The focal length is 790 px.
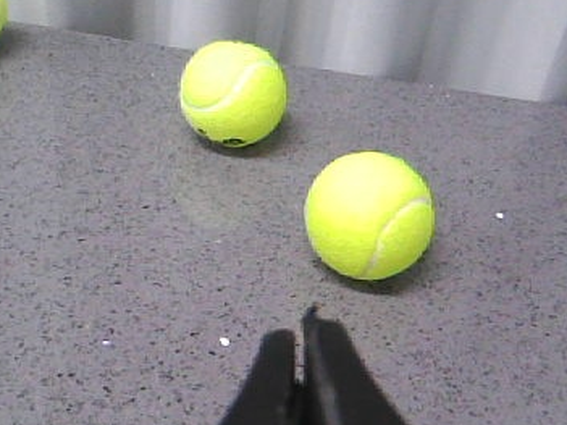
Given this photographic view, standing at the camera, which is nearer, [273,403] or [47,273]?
[273,403]

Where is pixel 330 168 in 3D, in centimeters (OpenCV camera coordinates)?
(2.4, -2.3, 40.9)

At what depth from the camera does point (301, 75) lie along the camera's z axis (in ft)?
2.00

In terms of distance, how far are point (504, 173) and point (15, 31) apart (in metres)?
0.38

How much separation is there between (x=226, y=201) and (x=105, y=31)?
9.58 inches

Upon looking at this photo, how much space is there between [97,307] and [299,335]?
3.79 inches

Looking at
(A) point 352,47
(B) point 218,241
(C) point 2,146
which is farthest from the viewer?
(A) point 352,47

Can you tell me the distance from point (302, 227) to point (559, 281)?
146 mm

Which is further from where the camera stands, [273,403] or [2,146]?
[2,146]

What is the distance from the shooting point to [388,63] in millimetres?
630

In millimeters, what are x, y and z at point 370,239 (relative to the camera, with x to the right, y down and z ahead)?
(43, 13, 388)

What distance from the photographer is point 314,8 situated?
0.61m

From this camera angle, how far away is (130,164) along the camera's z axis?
480 mm

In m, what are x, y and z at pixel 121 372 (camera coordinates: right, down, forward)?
(-0.070, 0.069, 0.352)

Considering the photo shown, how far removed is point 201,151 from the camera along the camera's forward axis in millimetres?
503

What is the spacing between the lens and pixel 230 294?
15.76 inches

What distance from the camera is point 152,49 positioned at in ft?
2.00

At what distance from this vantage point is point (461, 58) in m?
0.64

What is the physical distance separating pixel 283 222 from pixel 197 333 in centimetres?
10.3

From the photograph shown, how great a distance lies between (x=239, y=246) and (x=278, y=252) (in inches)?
0.84

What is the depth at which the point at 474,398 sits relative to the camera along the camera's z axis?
36.8 centimetres

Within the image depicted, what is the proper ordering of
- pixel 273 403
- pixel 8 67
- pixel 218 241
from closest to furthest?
1. pixel 273 403
2. pixel 218 241
3. pixel 8 67

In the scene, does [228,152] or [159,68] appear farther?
[159,68]
